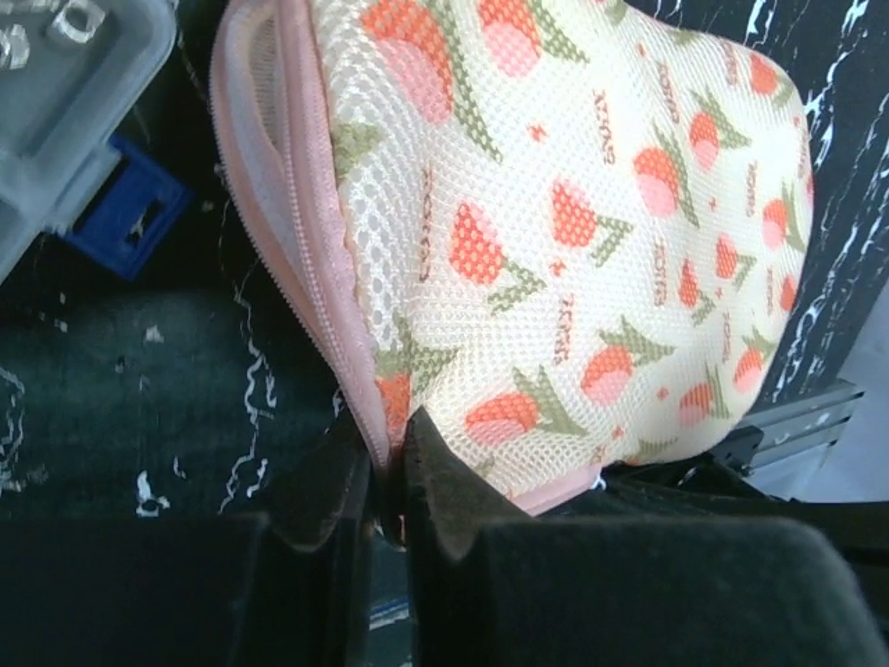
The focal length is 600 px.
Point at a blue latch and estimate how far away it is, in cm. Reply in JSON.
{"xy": [140, 200], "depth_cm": 14.2}
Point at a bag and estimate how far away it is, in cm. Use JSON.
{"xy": [520, 177], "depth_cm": 16.0}
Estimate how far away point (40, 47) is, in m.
0.14
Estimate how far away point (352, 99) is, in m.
0.12
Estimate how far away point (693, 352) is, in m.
0.24
